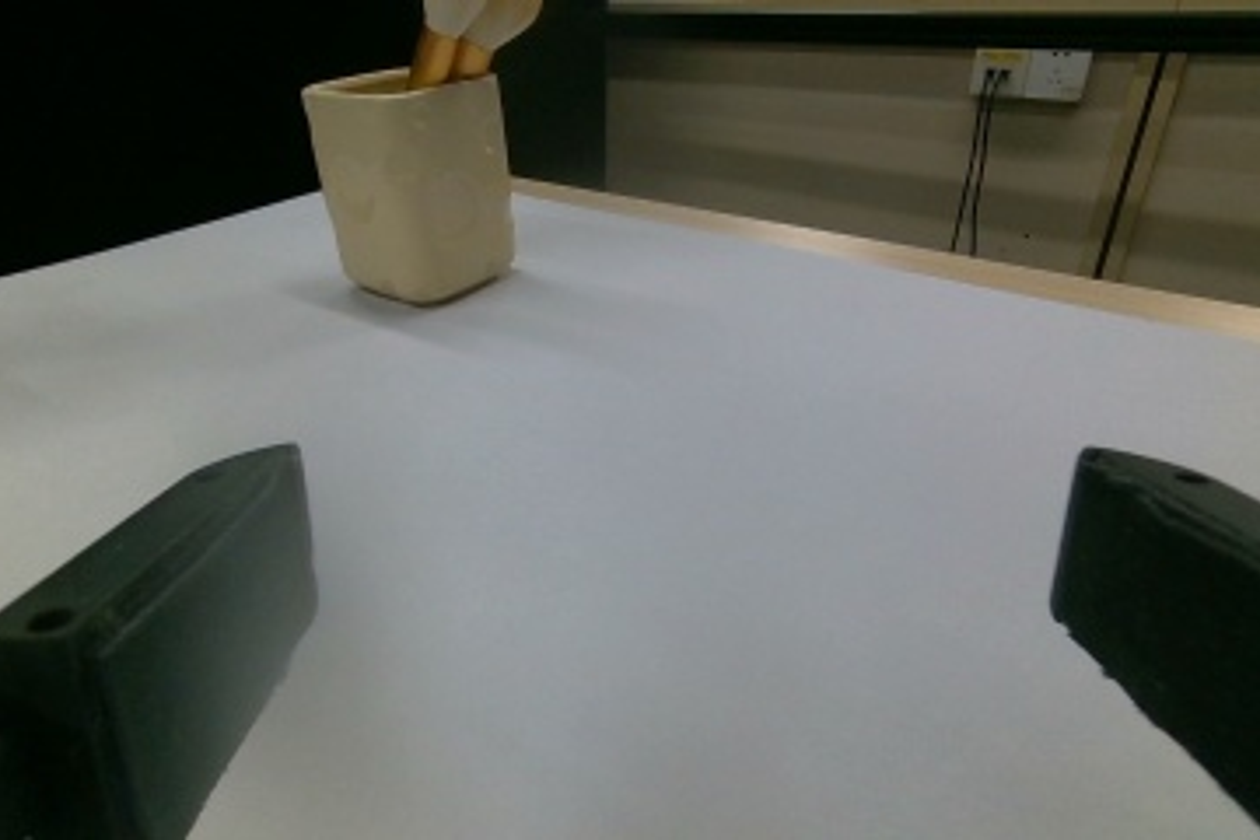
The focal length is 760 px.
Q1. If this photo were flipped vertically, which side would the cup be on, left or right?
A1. left

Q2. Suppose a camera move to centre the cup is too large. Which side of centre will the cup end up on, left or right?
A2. right

